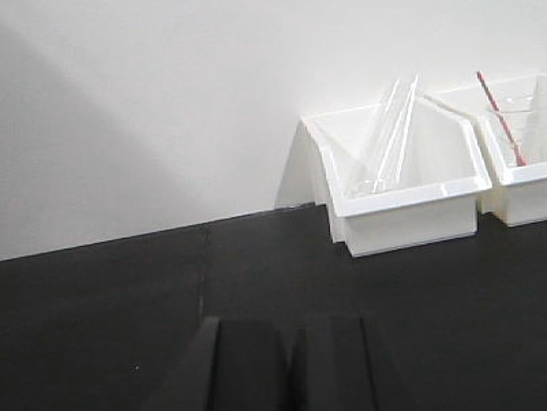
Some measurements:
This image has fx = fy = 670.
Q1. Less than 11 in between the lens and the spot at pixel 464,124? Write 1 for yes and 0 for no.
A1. 0

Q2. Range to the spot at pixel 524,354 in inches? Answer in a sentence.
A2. Looking through the camera, the spot at pixel 524,354 is about 18.3 in away.

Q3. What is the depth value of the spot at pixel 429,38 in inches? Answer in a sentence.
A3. In camera coordinates, the spot at pixel 429,38 has a depth of 32.1 in.

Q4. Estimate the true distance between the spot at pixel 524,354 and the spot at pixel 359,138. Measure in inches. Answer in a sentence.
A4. The distance separating the spot at pixel 524,354 and the spot at pixel 359,138 is roughly 16.4 in.

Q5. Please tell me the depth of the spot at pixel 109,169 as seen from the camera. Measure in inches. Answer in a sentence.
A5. Looking through the camera, the spot at pixel 109,169 is about 32.6 in away.

